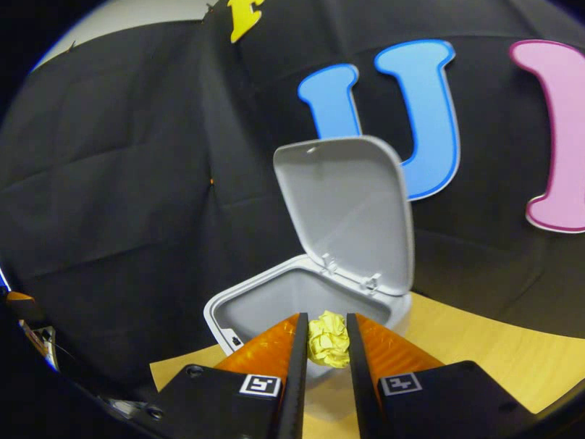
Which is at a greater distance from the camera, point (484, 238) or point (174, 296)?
Point (174, 296)
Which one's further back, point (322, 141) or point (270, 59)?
Point (270, 59)
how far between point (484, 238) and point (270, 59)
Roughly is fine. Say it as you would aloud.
Sixty-nine centimetres
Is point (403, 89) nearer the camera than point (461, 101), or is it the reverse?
Point (461, 101)
